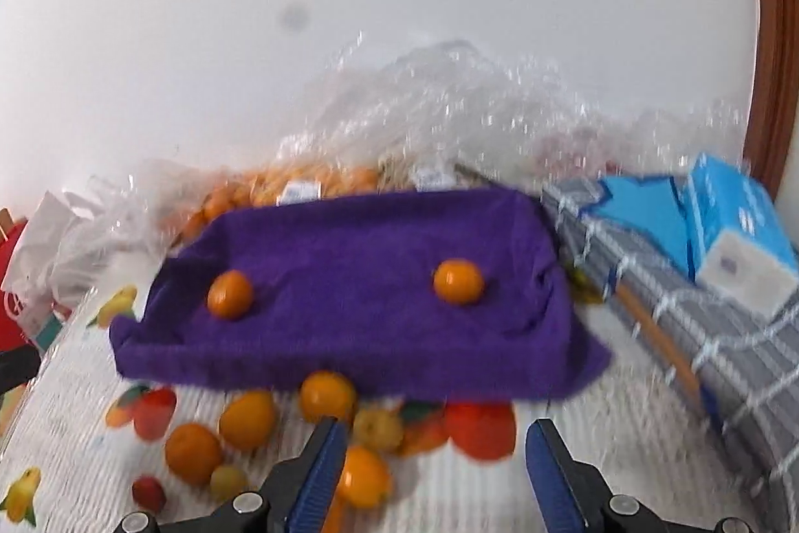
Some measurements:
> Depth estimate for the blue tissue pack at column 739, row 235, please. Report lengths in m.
About 0.219 m from the camera.
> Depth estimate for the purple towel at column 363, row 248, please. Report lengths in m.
About 0.366 m from the camera.
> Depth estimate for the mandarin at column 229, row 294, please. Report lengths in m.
About 0.293 m from the camera.
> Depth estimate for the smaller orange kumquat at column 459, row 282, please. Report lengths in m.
About 0.283 m from the camera.
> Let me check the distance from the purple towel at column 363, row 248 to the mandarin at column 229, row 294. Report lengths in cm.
That's roughly 13.3 cm.
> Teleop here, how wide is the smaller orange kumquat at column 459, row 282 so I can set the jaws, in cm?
The smaller orange kumquat at column 459, row 282: about 3.8 cm.
